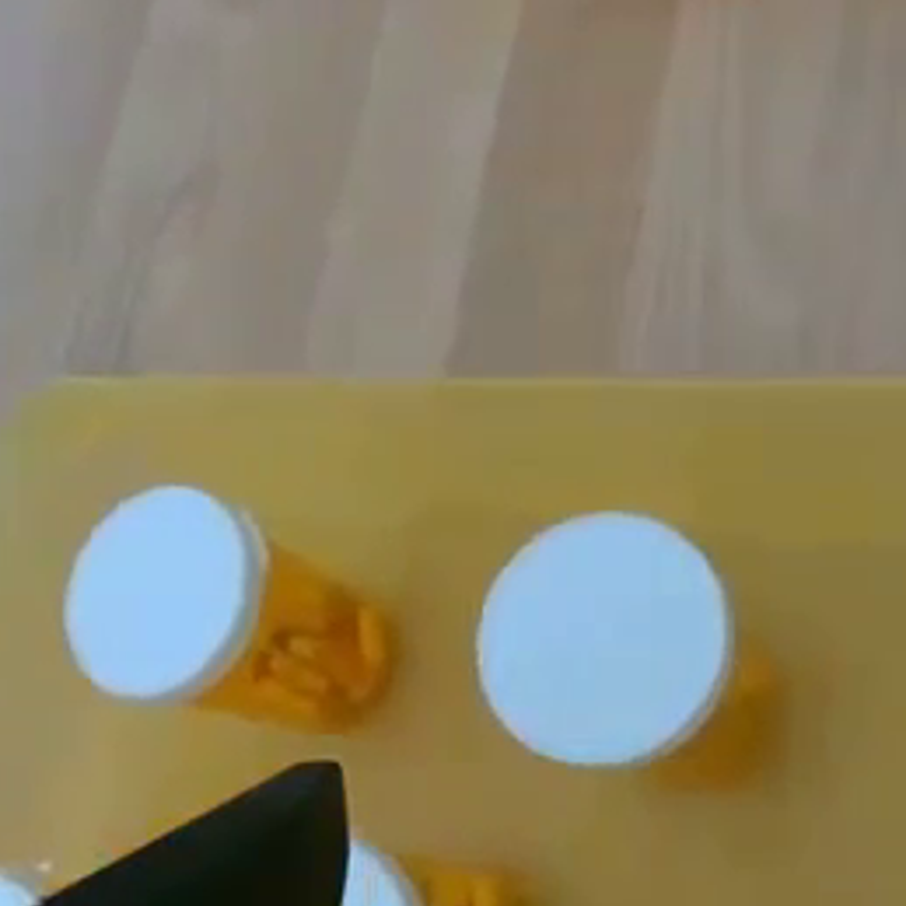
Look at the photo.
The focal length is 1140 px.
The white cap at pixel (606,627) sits 0.192 m from the camera.
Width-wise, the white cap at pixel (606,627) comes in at 0.044 m.
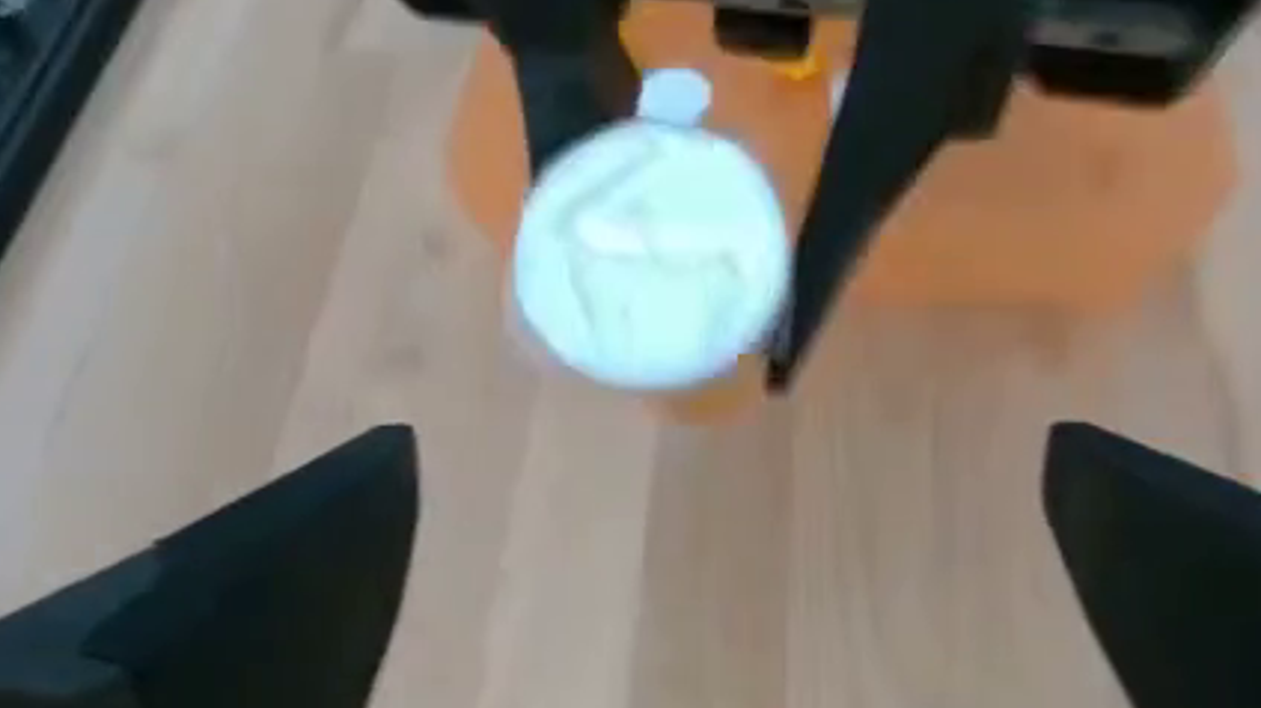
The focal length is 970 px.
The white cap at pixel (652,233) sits 0.153 m from the camera.
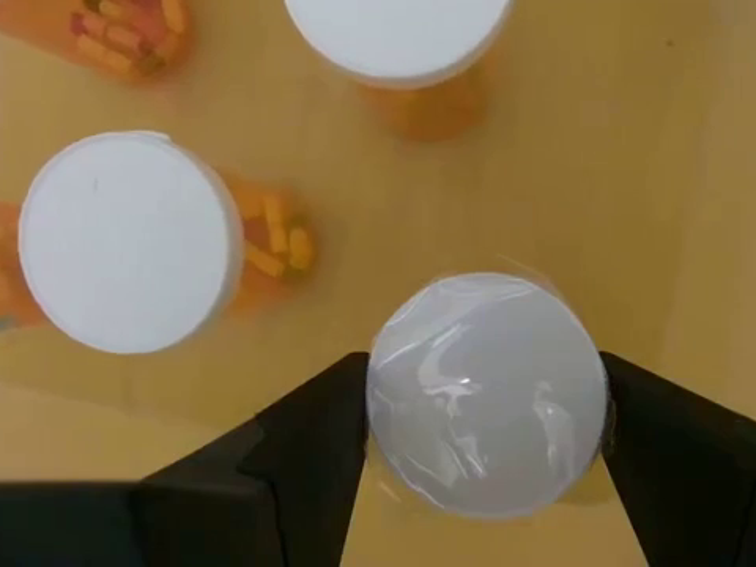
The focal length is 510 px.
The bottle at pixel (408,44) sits 0.094 m from the camera.
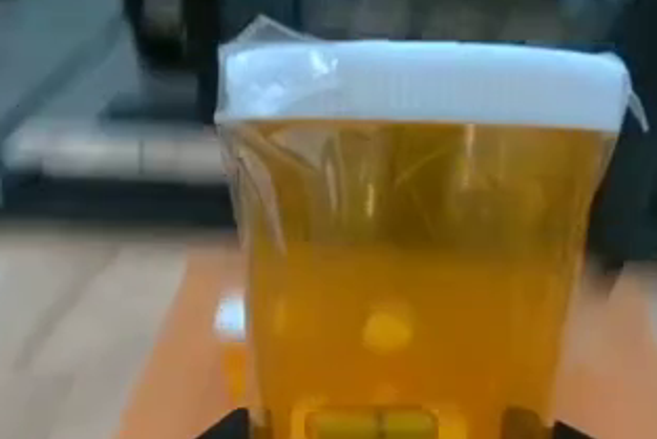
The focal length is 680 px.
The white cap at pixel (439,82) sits 0.065 m from the camera.
